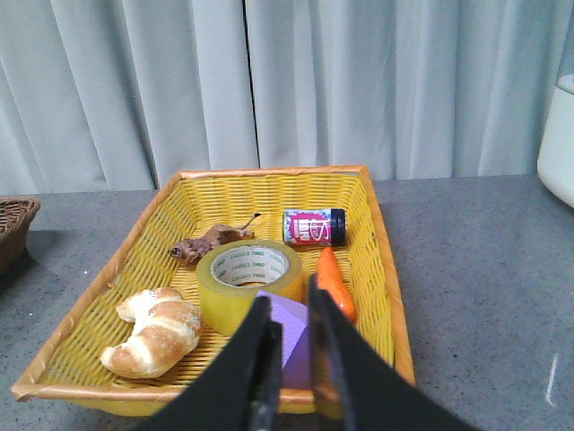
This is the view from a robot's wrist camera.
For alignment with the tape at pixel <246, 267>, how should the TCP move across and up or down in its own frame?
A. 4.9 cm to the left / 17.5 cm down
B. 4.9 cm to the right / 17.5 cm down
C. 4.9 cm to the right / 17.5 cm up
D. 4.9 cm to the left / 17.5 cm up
A

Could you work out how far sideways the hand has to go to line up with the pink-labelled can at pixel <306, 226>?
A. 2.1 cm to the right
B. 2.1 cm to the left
A

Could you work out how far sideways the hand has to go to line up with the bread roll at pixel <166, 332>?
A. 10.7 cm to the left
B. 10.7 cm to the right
A

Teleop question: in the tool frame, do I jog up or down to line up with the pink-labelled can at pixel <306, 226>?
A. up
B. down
B

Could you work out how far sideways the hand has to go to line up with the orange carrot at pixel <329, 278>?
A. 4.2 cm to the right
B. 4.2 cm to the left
A

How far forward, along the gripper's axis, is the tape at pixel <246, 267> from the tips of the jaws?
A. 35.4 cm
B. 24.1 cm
A

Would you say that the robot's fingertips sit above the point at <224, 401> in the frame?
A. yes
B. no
A

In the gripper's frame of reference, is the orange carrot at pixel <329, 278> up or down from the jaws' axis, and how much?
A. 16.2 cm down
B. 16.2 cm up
A

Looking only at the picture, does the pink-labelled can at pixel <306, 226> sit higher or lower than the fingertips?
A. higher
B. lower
A

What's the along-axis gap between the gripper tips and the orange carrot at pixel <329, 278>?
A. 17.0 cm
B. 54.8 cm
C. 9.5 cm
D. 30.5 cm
D

